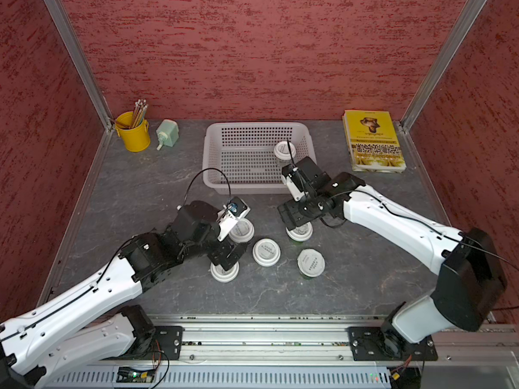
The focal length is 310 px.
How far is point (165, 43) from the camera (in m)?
1.00
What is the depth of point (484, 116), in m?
0.88
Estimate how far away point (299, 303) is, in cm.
81.6
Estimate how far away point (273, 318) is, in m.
0.82
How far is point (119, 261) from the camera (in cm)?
50.6
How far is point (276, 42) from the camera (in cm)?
99.5
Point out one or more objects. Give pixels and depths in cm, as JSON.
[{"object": "aluminium base rail", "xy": [466, 342], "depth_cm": 77.6}, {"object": "yellow pencil cup", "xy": [136, 139], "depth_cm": 110.1}, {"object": "pencils bunch", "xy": [140, 108], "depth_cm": 103.6}, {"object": "yellow book", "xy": [372, 138], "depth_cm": 114.5}, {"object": "yogurt cup", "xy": [266, 252], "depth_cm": 83.7}, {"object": "yogurt cup bottom right green", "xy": [311, 262], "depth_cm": 82.2}]
